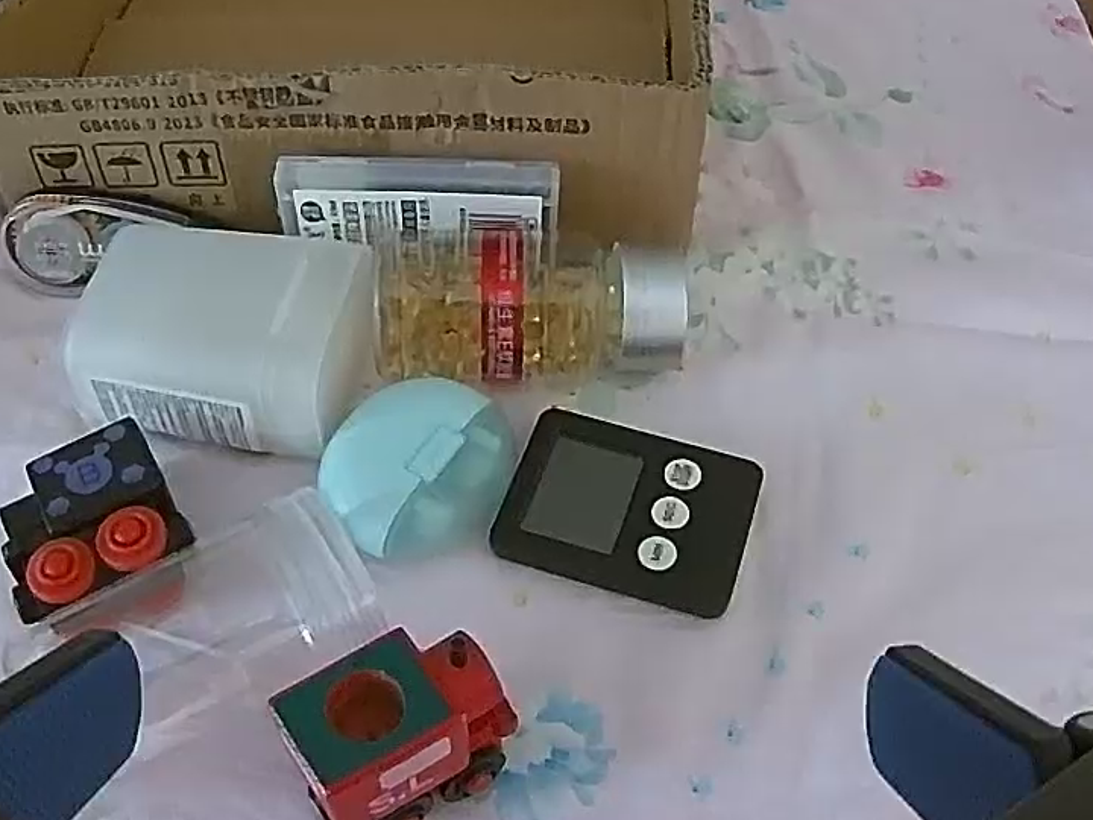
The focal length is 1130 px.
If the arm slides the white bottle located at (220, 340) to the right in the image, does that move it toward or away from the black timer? Toward.
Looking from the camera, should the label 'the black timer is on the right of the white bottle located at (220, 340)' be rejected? No.
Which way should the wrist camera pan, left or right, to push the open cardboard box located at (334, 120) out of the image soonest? Right.
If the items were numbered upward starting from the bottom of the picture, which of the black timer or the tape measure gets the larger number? The tape measure.
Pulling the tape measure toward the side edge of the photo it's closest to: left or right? Left.
